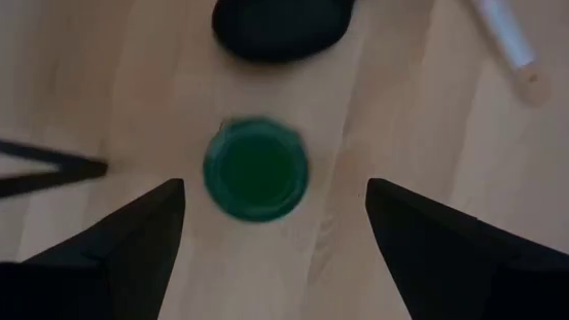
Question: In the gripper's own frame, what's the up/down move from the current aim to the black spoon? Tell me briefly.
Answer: 5.6 cm up in the wrist view.

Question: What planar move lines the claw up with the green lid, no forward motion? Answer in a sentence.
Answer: It needs 0.6 cm to the left and 0.1 cm up.

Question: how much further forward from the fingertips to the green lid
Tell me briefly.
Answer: Around 2.7 cm forward.

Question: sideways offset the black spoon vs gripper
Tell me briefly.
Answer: Probably 1.2 cm to the right.

